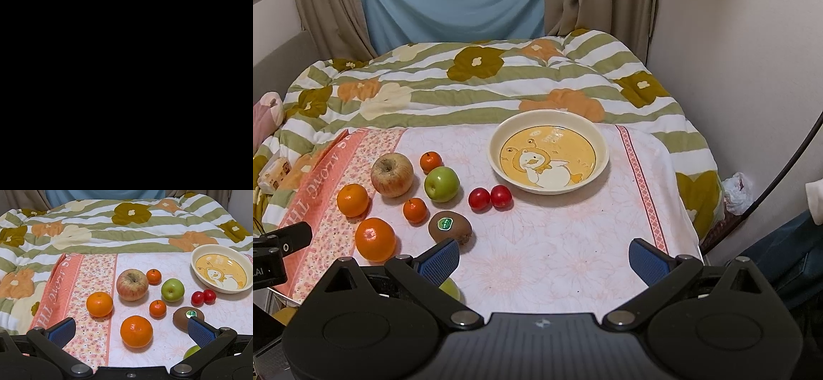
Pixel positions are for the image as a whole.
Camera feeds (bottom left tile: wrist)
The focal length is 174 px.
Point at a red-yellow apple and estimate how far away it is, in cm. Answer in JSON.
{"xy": [132, 284], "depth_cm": 36.8}
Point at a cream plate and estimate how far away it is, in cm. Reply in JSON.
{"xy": [202, 278], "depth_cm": 39.9}
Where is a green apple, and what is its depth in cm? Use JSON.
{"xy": [172, 290], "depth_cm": 37.2}
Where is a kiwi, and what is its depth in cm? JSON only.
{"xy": [183, 315], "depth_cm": 33.0}
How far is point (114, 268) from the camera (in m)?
0.494
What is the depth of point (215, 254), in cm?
50.6
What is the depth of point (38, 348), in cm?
7.4
